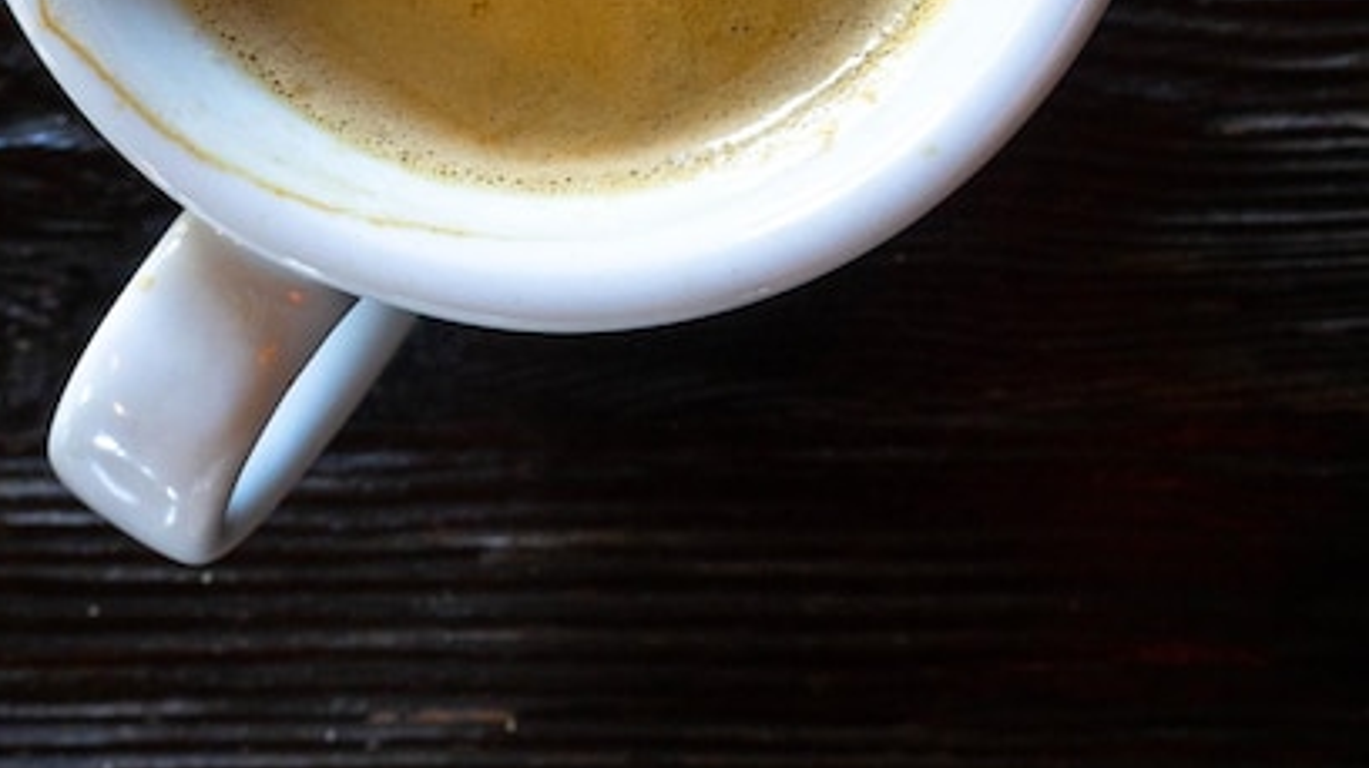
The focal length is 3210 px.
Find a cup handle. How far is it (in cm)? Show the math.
Position in the image: (213, 394)
Opposite edges: (88, 504), (327, 286)
Size in pixels = sqrt((327 - 88)^2 + (504 - 286)^2) = 323 px
Real size ≈ 2.1 cm
Distance from the camera = focal length * real size / size in pixels = 3210 * 2.1 / 323 = 20.9 cm
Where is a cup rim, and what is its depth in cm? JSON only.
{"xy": [521, 253], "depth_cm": 21.2}
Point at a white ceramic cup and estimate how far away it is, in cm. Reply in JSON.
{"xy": [179, 95], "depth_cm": 21.7}
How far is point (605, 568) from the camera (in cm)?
25.4
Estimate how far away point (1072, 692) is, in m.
0.253
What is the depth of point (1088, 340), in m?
0.249
